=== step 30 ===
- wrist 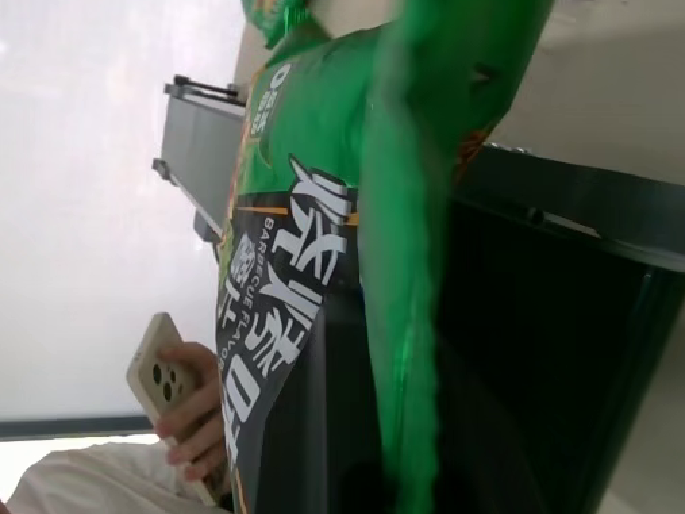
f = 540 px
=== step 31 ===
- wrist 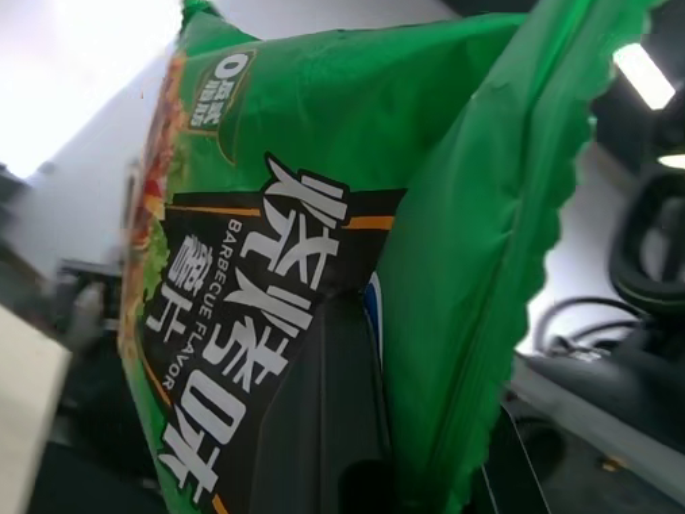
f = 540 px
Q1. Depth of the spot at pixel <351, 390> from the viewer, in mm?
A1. Maybe 66mm.

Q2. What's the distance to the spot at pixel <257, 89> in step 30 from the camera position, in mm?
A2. I'd say 147mm.

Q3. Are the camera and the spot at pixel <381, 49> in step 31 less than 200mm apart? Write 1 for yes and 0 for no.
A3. 1

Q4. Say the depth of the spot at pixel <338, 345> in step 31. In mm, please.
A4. Its depth is about 72mm.

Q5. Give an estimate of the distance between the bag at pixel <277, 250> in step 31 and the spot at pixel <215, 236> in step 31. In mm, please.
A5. I get 27mm.

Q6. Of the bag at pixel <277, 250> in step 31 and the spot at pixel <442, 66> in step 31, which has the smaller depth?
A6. the spot at pixel <442, 66> in step 31

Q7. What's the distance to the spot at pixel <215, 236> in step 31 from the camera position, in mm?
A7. I'd estimate 131mm.

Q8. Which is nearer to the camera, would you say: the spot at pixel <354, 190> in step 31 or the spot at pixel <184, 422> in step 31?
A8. Going with the spot at pixel <354, 190> in step 31.

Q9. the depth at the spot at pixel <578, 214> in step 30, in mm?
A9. Depth: 114mm.

